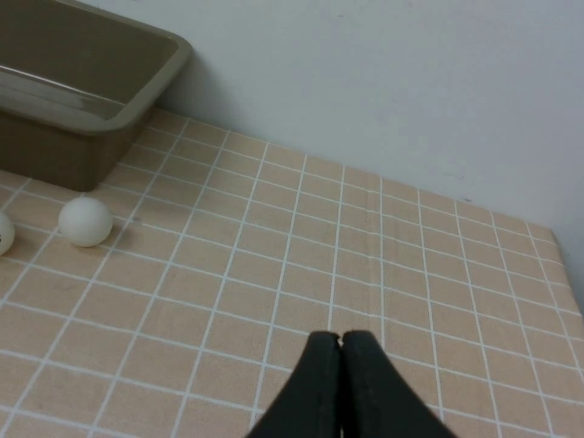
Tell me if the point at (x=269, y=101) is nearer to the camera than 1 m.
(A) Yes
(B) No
(A)

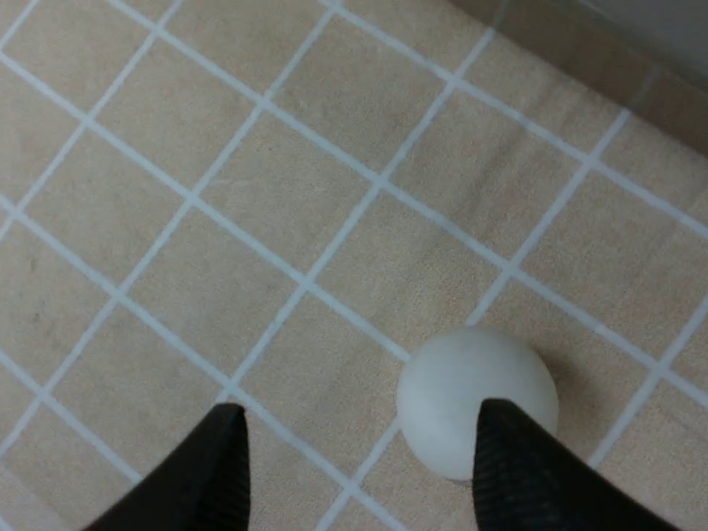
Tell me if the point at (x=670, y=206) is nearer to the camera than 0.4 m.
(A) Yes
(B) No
(A)

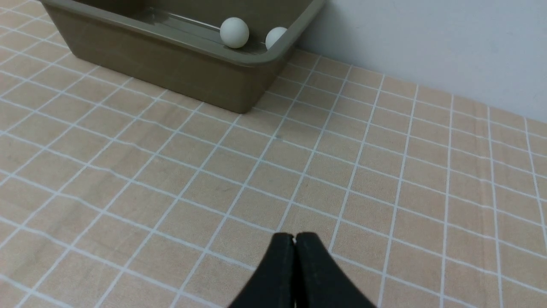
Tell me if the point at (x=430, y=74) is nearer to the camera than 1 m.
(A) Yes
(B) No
(A)

